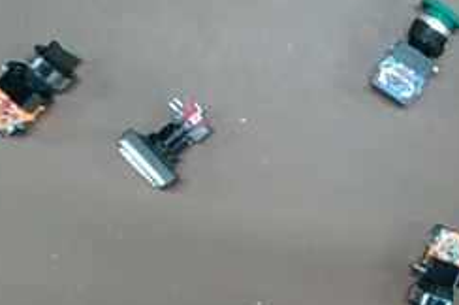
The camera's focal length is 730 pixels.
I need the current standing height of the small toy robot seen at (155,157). It's 2.9cm tall.
